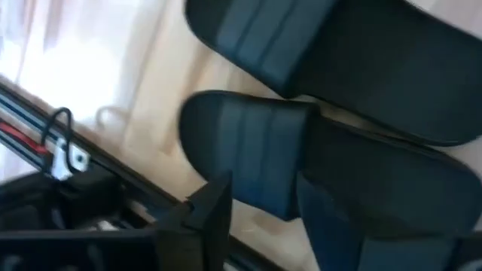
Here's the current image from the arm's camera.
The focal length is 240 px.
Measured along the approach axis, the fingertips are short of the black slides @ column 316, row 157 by 8.8 centimeters.
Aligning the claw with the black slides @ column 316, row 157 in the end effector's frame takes 5.0 centimeters right and 2.9 centimeters down.
